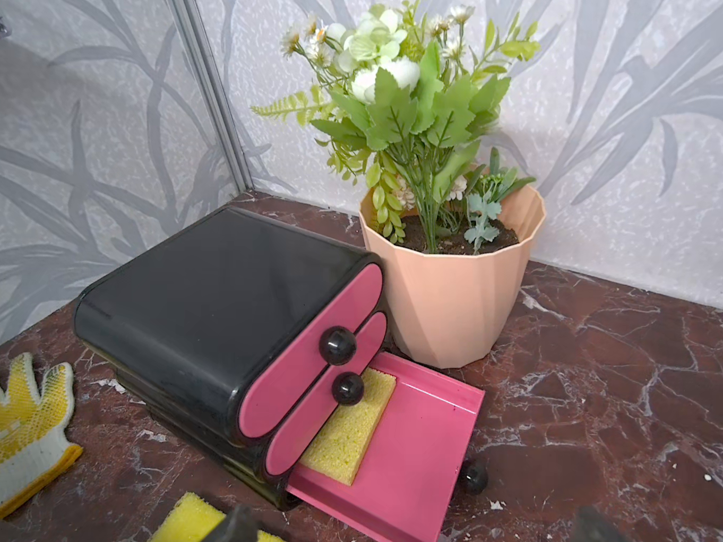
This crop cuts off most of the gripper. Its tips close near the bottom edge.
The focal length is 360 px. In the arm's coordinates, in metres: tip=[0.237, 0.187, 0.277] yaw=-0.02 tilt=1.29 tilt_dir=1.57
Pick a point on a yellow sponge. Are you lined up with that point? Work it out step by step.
Yellow sponge: at (335, 452)
Spot straight below the gripper: below the image
Gap right in the image: about -0.093 m
Gap up in the image: about 0.143 m
Image right, in the arm's axes = (cos(yaw), sin(yaw)) = (cos(-0.02), sin(-0.02)) = (1.000, -0.020)
Image up, in the arm's axes = (-sin(yaw), cos(yaw)) = (0.020, 1.000)
Move = gap right * image right + gap up * image up = -0.093 * (1.000, -0.020) + 0.143 * (0.020, 1.000) = (-0.090, 0.145) m
New position = tip + move = (0.237, 0.187) + (-0.090, 0.145) = (0.147, 0.332) m
Distance to move = sqrt((-0.090)^2 + 0.145^2) = 0.171 m
Lined up (within 0.02 m)? 0.171 >= 0.02, so no
